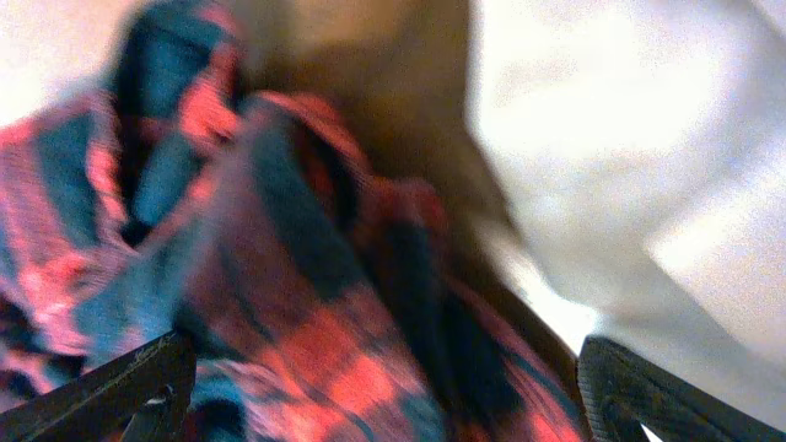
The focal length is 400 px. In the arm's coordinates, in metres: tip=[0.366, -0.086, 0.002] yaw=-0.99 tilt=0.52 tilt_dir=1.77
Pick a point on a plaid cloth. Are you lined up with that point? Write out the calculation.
Plaid cloth: at (203, 220)
Spot straight below the gripper: (388, 365)
Error right in the image ≈ -0.039 m
Error up in the image ≈ 0.034 m
Image right, in the arm's axes = (cos(yaw), sin(yaw)) = (cos(-0.99), sin(-0.99)) = (0.549, -0.836)
Image up, in the arm's axes = (-sin(yaw), cos(yaw)) = (0.836, 0.549)
Move = error right · image right + error up · image up = -0.039 · (0.549, -0.836) + 0.034 · (0.836, 0.549) = (0.007, 0.051) m
Target = tip + move = (0.366, -0.086) + (0.007, 0.051) = (0.373, -0.035) m
Length of the move = √(0.007² + 0.051²) = 0.051 m
Lined up (within 0.02 m)? 0.051 ≥ 0.02, so no
